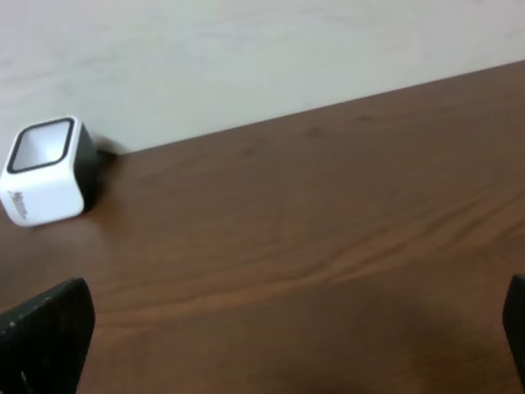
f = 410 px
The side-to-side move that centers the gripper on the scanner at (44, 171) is 10.9 in left.
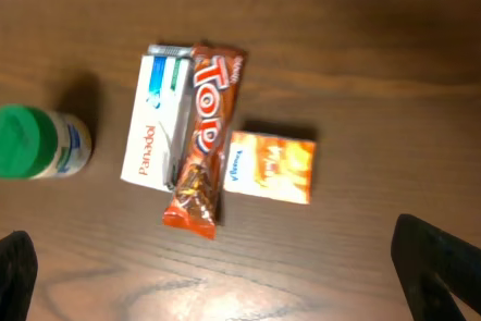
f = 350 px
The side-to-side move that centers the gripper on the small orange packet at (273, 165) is 2.3 in right.
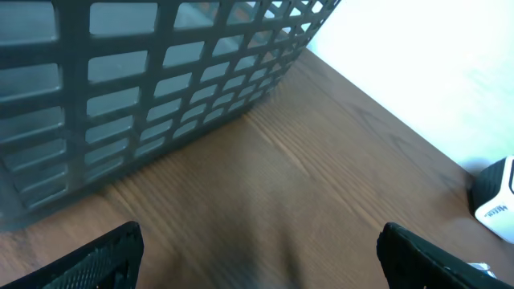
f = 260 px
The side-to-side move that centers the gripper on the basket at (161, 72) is 2.0 in left.
